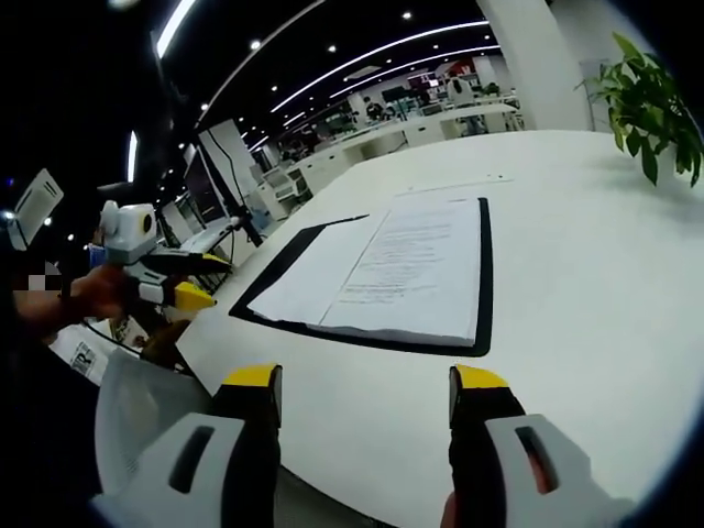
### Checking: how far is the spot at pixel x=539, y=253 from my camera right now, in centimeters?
It's roughly 23.2 centimeters from the lens.

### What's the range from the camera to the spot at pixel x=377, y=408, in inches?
Close to 7.2 inches.

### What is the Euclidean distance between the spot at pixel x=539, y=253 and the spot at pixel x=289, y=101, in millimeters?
~6349 millimeters

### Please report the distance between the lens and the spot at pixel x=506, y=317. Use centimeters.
It's 19.6 centimeters away.

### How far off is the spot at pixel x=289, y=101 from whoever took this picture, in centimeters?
455.2 centimeters.

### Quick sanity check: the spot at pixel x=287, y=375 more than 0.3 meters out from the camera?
No

